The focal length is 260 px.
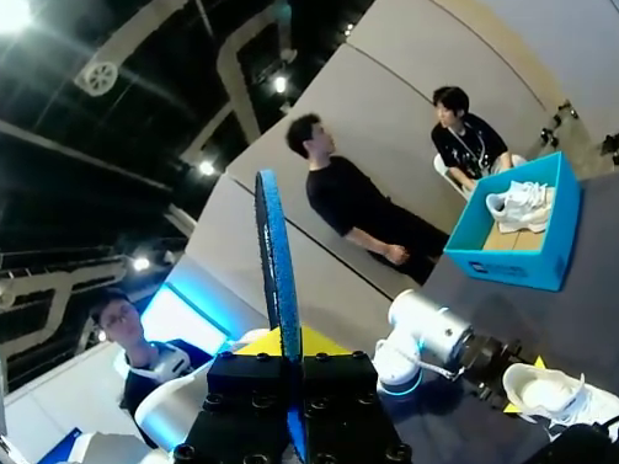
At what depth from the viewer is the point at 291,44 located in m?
4.293

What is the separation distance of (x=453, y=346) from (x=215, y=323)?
1.792m

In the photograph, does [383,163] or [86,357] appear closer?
[383,163]

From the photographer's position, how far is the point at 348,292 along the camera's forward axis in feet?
5.656

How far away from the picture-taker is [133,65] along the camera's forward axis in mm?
2355

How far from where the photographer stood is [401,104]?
1764 millimetres

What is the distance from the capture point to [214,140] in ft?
16.138

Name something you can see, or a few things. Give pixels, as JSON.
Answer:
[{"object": "insole", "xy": [273, 250]}]

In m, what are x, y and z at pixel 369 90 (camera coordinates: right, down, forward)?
(0.484, -1.100, 1.773)

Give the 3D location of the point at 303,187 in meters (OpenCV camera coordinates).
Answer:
(-0.040, -0.296, 1.720)

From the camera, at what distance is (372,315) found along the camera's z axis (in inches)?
68.51

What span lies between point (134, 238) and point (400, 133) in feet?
17.836

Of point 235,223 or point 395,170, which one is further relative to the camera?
point 395,170

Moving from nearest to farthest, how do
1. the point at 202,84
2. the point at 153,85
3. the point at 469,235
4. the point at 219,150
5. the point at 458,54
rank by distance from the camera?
the point at 469,235
the point at 458,54
the point at 153,85
the point at 202,84
the point at 219,150

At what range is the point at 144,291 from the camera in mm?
5023

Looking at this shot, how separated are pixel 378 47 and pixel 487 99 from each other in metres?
0.998

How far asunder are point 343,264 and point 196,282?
3.818 feet

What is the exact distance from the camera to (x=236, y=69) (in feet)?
12.858
